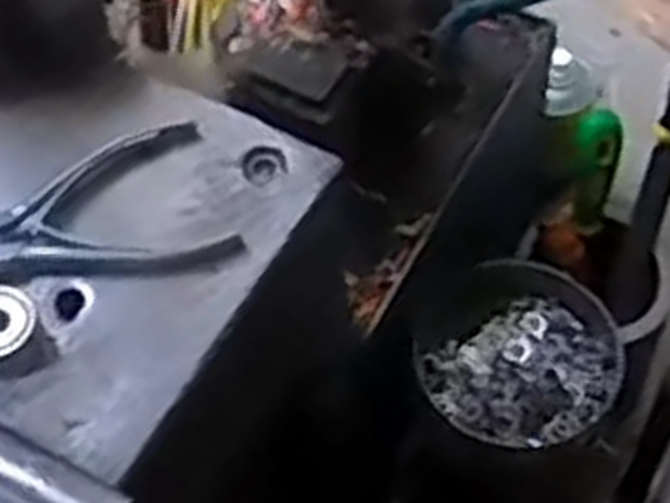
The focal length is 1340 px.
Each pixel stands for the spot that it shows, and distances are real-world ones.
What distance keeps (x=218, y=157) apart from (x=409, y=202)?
239 millimetres

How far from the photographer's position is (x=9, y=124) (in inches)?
24.47

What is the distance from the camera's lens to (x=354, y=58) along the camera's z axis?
29.50 inches

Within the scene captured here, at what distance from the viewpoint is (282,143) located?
1.996 feet

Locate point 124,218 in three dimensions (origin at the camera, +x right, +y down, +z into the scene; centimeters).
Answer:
(-8.9, -1.5, 58.4)

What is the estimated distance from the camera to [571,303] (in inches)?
33.35

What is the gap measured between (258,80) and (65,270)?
0.205 meters

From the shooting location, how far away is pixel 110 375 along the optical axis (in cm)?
54.7

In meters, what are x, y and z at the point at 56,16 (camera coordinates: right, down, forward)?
(-0.124, -0.106, 0.612)

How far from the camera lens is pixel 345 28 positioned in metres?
0.754

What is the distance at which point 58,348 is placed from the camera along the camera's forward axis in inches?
21.68

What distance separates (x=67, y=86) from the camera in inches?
24.71

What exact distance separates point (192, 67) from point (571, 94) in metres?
0.383

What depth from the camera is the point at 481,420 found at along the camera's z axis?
804 millimetres

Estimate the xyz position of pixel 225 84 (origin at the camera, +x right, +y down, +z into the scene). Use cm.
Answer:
(-5.7, -8.8, 71.3)
